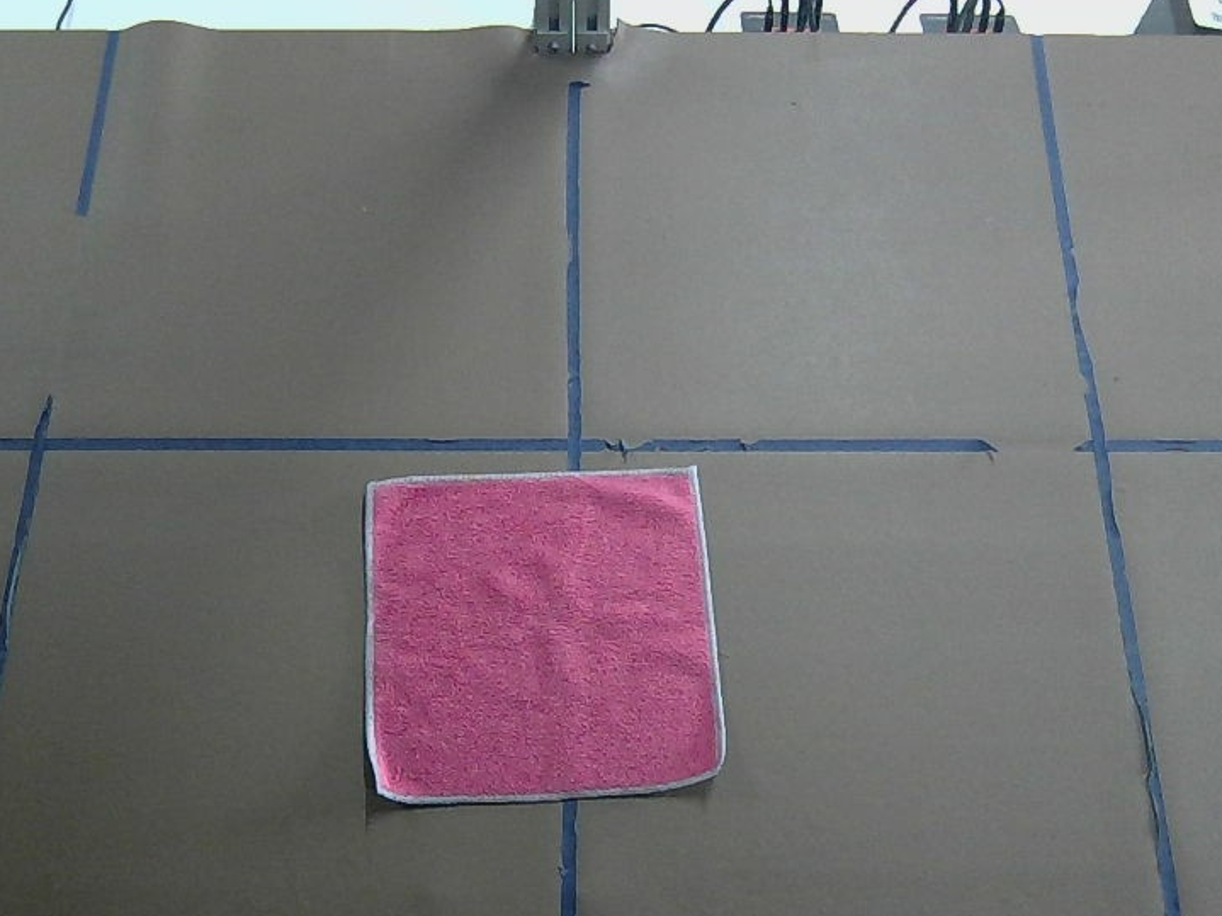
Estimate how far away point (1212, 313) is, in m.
0.940
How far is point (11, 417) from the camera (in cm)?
89.8
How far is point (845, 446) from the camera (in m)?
0.899
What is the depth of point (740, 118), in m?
1.013
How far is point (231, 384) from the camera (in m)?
0.913
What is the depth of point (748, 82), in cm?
102.3
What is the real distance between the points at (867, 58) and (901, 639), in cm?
52.8
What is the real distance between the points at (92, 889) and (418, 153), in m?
0.625
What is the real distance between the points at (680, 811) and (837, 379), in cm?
36.0
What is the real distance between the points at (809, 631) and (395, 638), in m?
0.295
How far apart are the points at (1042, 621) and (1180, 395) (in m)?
0.226
